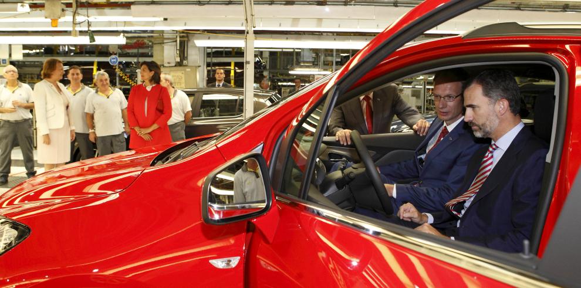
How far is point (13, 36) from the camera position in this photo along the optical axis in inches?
497

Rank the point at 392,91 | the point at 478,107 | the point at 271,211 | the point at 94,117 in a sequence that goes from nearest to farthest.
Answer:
the point at 271,211 < the point at 478,107 < the point at 392,91 < the point at 94,117

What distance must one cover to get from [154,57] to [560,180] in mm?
14851

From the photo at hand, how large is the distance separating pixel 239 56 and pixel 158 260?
14257 millimetres

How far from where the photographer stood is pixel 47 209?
1.76 metres

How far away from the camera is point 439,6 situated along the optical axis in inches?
44.0

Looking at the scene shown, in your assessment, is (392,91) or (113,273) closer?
(113,273)

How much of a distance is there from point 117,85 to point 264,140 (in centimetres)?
1485

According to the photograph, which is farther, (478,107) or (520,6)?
(520,6)

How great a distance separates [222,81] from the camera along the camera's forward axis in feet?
29.1

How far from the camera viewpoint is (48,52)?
53.5 ft

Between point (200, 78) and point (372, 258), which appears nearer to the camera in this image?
point (372, 258)

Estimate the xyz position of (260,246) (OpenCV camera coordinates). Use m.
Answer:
(-0.09, 0.32, 1.52)

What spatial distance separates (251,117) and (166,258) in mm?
893

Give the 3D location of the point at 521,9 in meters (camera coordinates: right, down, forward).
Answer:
(3.37, -1.96, 7.11)

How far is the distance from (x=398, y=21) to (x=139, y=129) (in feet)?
14.3

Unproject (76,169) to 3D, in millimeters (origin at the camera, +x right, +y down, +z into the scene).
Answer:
(-1061, 128, 2412)

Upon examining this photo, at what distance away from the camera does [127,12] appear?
29.8 feet

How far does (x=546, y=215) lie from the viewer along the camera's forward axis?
97 cm

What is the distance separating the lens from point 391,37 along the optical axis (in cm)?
125

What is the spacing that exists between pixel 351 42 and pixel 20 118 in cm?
671

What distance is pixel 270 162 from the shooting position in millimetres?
1726

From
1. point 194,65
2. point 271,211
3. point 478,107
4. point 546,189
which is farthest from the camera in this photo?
point 194,65
